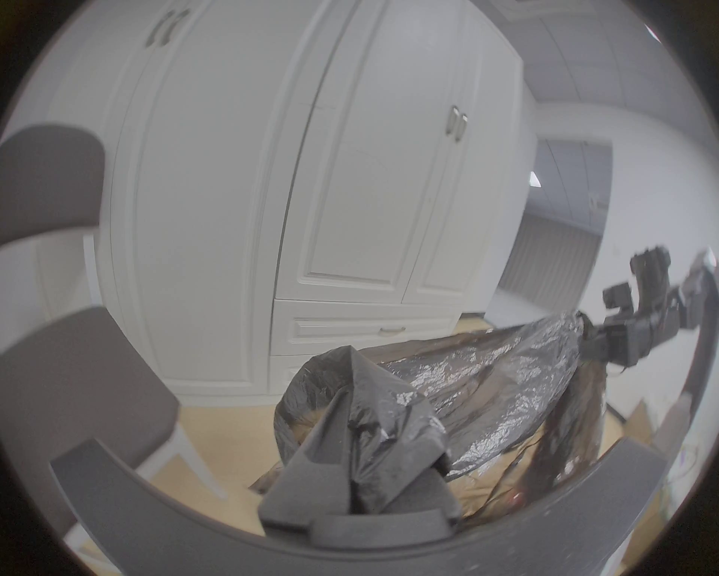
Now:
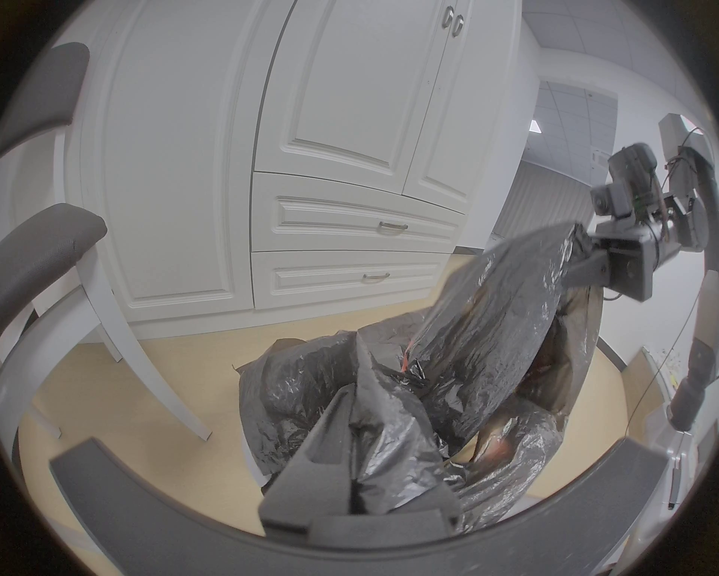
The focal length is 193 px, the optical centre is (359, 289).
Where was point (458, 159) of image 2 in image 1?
[455, 263]
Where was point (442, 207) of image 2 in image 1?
[439, 306]
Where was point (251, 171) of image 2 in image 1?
[272, 298]
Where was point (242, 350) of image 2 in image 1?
[256, 427]
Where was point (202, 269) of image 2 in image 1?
[227, 365]
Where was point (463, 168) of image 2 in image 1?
[460, 269]
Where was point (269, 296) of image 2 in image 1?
[282, 385]
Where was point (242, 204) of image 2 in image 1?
[264, 322]
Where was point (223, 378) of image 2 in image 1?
[240, 451]
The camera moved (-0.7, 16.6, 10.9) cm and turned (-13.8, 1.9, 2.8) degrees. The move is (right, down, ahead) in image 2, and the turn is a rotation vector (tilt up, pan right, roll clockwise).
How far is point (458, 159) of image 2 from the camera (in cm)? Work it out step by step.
Match in image 1: (455, 263)
Lens distortion: too large to triangulate
Estimated depth ≈ 53.9 cm
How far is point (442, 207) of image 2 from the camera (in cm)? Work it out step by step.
Match in image 1: (439, 306)
Lens distortion: too large to triangulate
Estimated depth ≈ 63.4 cm
